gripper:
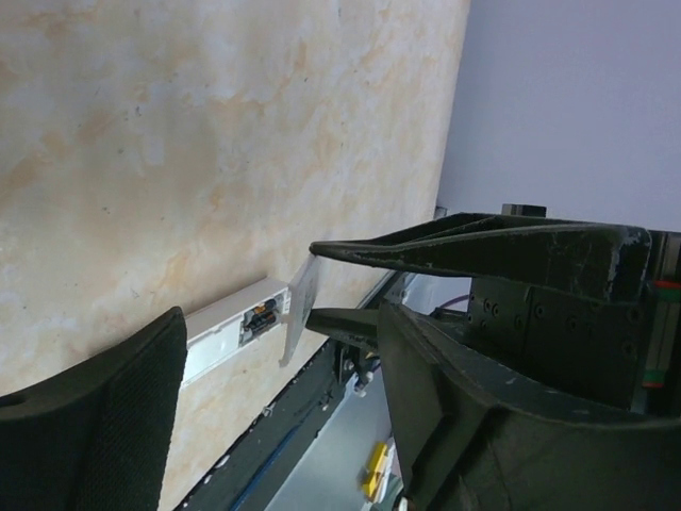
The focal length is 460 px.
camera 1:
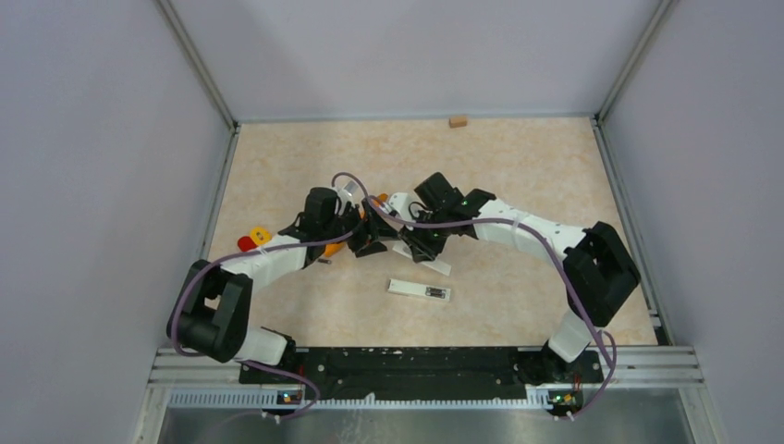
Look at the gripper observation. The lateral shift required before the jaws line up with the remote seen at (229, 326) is 0.035 metres left.
